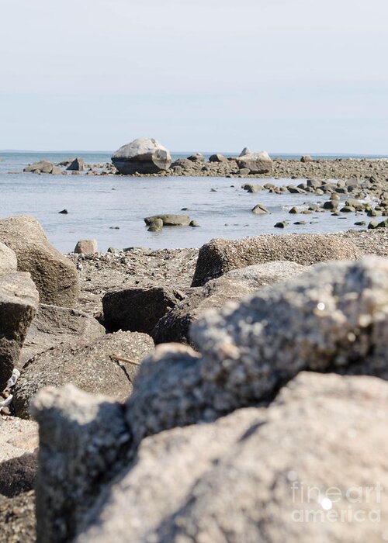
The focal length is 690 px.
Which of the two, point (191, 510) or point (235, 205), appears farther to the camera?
point (235, 205)

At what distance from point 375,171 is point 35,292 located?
4878cm

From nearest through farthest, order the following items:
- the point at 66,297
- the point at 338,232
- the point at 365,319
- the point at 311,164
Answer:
the point at 365,319, the point at 66,297, the point at 338,232, the point at 311,164

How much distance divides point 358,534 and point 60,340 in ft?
18.2

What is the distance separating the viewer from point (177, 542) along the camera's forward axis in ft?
4.31

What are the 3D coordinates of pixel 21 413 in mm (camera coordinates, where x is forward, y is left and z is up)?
(5219, 1297, -1070)

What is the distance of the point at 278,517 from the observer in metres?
1.30

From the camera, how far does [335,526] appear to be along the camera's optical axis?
4.25ft

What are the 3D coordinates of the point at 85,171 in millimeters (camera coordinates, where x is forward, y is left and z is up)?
(59781, 9318, 8650)

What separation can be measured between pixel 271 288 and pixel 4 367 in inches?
166

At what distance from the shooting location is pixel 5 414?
17.4ft

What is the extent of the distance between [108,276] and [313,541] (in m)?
10.2

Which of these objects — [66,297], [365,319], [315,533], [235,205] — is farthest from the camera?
[235,205]

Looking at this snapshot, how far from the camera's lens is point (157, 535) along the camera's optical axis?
1.37 m

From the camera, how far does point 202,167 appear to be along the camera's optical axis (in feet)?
179

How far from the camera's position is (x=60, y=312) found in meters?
6.98

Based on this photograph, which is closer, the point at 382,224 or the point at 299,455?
the point at 299,455

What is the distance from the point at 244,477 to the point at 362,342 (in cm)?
48

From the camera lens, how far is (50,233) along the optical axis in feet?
63.9

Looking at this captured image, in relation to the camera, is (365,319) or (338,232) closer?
(365,319)

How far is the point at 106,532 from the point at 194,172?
51.3 meters

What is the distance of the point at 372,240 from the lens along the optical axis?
15.1 m

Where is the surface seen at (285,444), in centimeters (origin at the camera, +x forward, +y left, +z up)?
(141, -19, -35)
